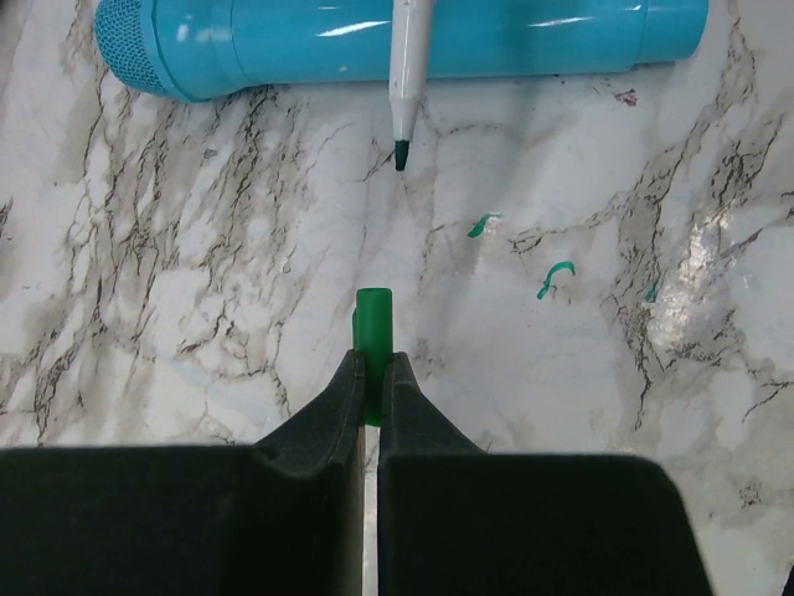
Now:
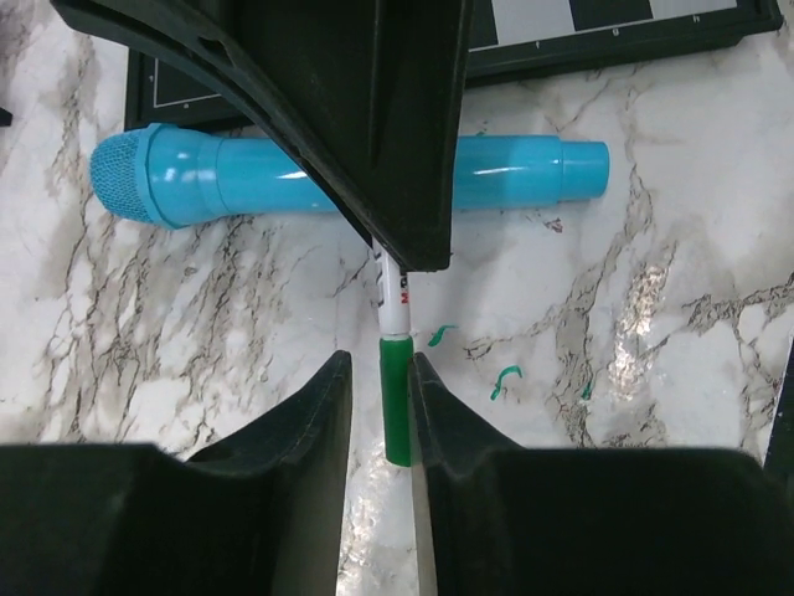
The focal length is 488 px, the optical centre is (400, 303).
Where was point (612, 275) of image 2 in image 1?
[694, 156]
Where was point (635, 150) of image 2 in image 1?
[740, 1]
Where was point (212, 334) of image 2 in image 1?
[233, 222]
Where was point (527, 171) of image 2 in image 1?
[600, 21]
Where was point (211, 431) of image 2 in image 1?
[231, 324]
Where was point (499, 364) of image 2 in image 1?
[549, 259]
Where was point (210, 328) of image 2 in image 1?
[230, 215]
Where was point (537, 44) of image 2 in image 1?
out of view
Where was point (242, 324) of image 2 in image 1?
[264, 211]
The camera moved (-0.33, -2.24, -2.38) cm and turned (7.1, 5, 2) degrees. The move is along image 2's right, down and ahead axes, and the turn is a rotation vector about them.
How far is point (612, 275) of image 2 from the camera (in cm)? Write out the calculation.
Same point in image 1: (694, 156)
Lens distortion: small
With the camera's turn undone = (694, 156) rotated by (-7.1, -5, -2) degrees = (627, 216)
Parallax in y = 216 − 275 = -59 px
Pixels from centre = 216 − 303 = -87 px
Depth = (focal length × move down − pixels from centre × move ahead) ÷ parallax = (488 × (-2.24) − (-87) × (-2.38)) ÷ (-59) = (-1093.12 − 207.06) ÷ (-59) = -1300.18 ÷ (-59) = 22.0 cm
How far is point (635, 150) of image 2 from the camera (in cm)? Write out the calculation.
Same point in image 1: (740, 1)
Lens distortion: small
With the camera's turn undone = (740, 1) rotated by (-7.1, -5, -2) degrees = (653, 82)
Parallax in y = 82 − 150 = -68 px
Pixels from centre = 82 − 303 = -221 px
Depth = (focal length × move down − pixels from centre × move ahead) ÷ parallax = (488 × (-2.24) − (-221) × (-2.38)) ÷ (-68) = (-1093.12 − 525.98) ÷ (-68) = -1619.1 ÷ (-68) = 23.8 cm
